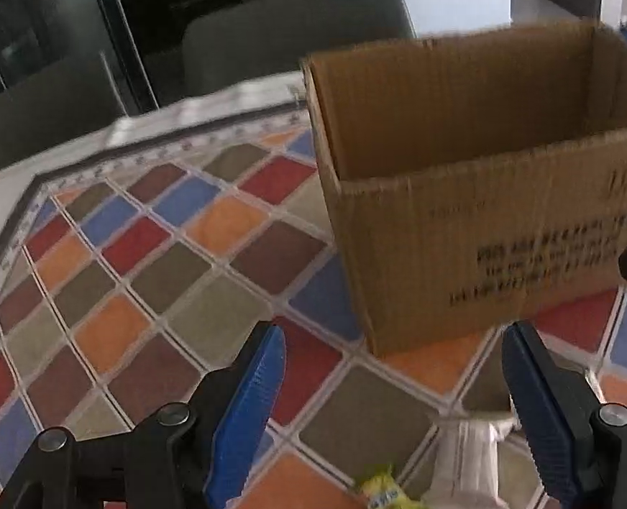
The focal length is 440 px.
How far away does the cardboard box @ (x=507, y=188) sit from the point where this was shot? Roughly 18.2 centimetres.
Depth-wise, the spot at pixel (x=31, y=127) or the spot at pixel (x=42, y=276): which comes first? The spot at pixel (x=42, y=276).
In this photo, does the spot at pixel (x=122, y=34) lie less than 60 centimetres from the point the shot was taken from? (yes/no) No.
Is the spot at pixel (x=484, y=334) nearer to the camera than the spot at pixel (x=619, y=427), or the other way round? The spot at pixel (x=619, y=427).
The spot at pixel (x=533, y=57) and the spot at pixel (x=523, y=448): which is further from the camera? The spot at pixel (x=533, y=57).
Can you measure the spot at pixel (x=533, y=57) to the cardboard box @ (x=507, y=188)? Roughly 16.7 centimetres.
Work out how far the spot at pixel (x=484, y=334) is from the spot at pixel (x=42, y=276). Roughly 46.0 centimetres.
